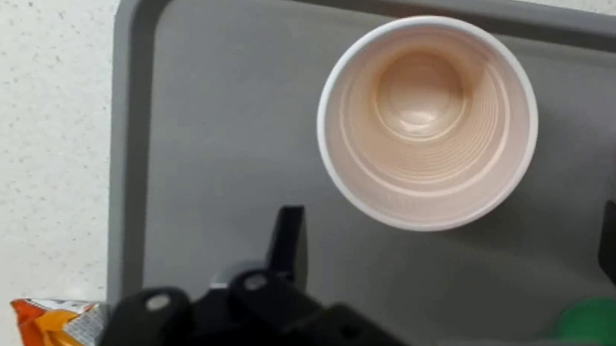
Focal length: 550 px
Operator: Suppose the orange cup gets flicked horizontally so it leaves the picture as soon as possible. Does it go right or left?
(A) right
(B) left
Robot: (A)
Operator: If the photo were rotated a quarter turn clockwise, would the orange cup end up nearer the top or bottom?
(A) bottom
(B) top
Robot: (A)
